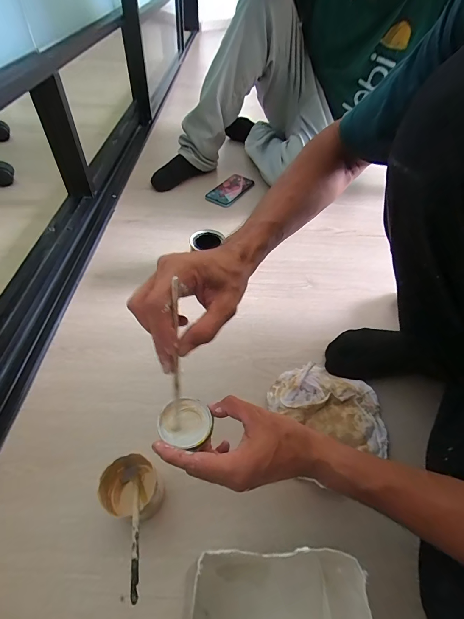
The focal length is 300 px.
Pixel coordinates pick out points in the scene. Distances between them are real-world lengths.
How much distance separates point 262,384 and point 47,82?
0.658 meters

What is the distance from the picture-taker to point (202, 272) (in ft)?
0.889

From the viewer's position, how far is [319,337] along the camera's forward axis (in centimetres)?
55.9

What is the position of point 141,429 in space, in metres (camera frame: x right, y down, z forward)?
(-0.131, 0.173, 0.435)

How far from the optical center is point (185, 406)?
337mm

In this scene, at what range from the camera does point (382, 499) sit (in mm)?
272

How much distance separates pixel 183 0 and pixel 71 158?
120.0 centimetres

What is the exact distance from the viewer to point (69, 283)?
1.936 ft

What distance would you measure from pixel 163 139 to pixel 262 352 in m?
0.888

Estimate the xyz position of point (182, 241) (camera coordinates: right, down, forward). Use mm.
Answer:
(-117, -161, 710)

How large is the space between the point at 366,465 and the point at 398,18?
893mm

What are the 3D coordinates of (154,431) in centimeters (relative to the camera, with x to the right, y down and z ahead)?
(-11.2, 17.5, 43.4)

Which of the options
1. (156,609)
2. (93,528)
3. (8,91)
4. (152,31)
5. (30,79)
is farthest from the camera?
(152,31)

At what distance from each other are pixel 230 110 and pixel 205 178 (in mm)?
180

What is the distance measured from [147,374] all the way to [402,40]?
0.890 metres

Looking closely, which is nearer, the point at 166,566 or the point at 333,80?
the point at 166,566

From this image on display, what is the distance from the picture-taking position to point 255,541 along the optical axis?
36.5 centimetres

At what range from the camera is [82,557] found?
13.53 inches

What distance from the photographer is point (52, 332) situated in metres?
0.526

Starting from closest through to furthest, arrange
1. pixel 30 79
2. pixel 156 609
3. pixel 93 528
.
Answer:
pixel 156 609 → pixel 93 528 → pixel 30 79

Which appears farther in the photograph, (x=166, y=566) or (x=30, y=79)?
(x=30, y=79)

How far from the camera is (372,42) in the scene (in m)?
0.697
